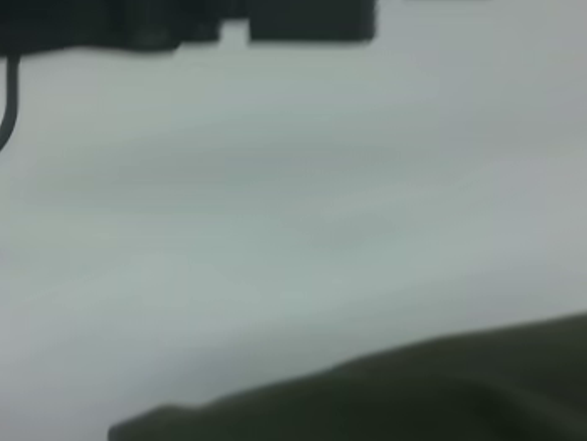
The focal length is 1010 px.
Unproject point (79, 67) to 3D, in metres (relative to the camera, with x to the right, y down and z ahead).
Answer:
(-0.112, -0.080, 0.528)

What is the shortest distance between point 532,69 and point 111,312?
230mm

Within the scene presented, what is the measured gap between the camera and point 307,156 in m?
0.43

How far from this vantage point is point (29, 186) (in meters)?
0.43

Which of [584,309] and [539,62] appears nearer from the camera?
[584,309]

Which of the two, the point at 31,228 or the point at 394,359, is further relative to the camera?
the point at 31,228

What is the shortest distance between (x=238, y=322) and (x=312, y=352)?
0.03 metres

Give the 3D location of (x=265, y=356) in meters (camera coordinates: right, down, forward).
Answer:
(-0.009, 0.044, 0.329)

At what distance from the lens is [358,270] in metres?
0.36

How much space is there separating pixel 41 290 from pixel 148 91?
0.516 feet

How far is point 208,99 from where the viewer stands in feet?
1.58

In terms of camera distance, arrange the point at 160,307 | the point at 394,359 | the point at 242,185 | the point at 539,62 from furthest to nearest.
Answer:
the point at 539,62 > the point at 242,185 > the point at 160,307 > the point at 394,359

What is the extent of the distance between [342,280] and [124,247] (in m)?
0.09

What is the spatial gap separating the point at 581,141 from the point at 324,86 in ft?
0.40

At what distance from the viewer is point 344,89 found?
18.71 inches

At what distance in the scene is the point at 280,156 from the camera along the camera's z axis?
433 mm

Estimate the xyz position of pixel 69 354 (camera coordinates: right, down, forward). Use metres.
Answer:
(-0.076, 0.045, 0.340)

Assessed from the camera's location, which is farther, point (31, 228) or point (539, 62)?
point (539, 62)

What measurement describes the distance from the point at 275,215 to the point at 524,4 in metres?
0.21

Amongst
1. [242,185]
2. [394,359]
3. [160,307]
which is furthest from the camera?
[242,185]

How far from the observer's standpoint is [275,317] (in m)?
0.34

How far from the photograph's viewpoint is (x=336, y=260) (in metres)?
0.37

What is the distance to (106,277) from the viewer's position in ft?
1.23
